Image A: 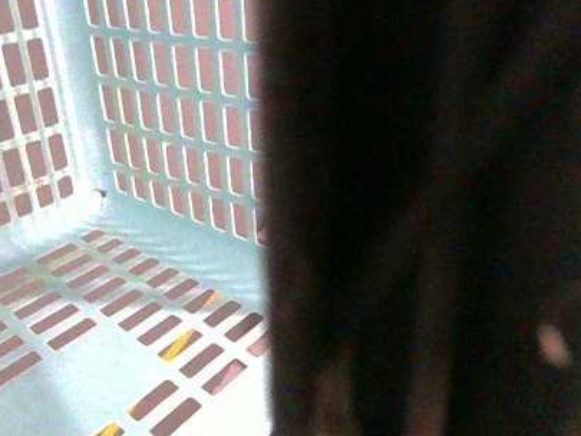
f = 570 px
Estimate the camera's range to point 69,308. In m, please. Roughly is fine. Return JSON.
{"answer_m": 0.29}
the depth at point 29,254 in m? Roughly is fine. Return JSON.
{"answer_m": 0.32}
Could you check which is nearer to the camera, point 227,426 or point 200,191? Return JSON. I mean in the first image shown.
{"answer": "point 227,426"}
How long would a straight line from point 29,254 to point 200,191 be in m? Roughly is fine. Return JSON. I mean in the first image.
{"answer_m": 0.10}
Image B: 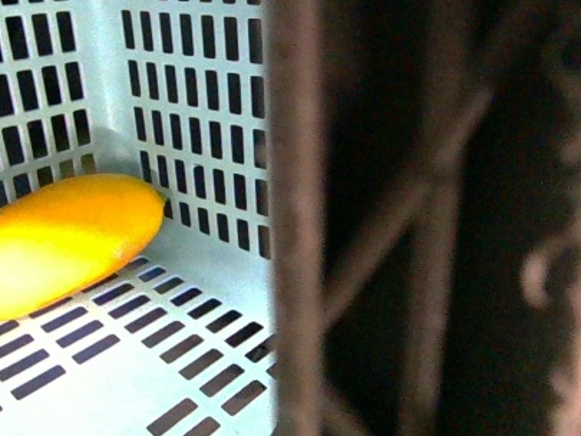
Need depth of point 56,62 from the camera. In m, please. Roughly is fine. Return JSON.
{"answer_m": 0.30}
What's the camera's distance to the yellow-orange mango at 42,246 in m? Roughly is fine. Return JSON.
{"answer_m": 0.27}
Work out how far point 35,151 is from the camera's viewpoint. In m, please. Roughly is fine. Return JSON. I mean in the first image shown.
{"answer_m": 0.32}
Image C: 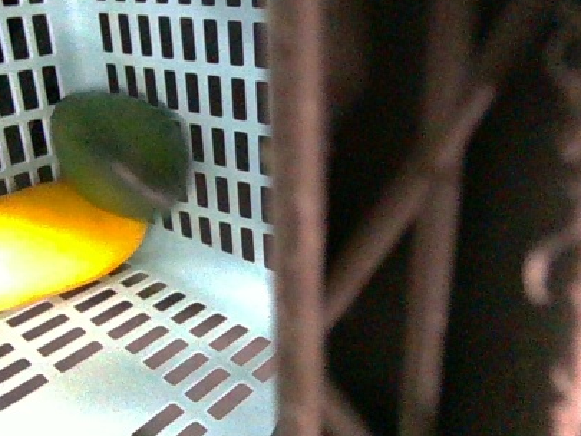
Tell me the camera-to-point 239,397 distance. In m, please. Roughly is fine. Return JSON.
{"answer_m": 0.24}
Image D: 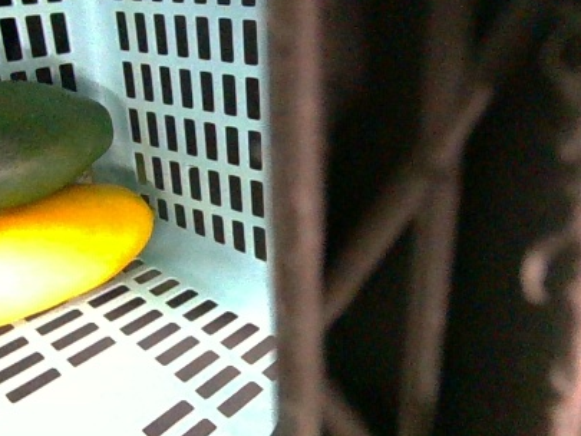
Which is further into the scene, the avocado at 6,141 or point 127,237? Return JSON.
{"answer": "point 127,237"}
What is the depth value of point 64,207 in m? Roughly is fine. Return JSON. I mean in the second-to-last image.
{"answer_m": 0.28}
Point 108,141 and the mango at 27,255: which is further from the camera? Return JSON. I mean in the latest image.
{"answer": "point 108,141"}
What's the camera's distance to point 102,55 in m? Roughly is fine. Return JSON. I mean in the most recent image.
{"answer_m": 0.30}
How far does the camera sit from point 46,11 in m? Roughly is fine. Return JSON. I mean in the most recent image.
{"answer_m": 0.29}
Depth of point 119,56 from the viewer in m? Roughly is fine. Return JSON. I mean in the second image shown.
{"answer_m": 0.31}
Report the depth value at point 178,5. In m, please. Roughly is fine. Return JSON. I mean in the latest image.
{"answer_m": 0.26}
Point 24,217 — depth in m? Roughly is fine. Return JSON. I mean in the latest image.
{"answer_m": 0.26}
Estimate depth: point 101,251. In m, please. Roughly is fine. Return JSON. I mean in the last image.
{"answer_m": 0.27}
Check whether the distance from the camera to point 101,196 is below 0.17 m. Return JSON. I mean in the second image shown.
{"answer": false}
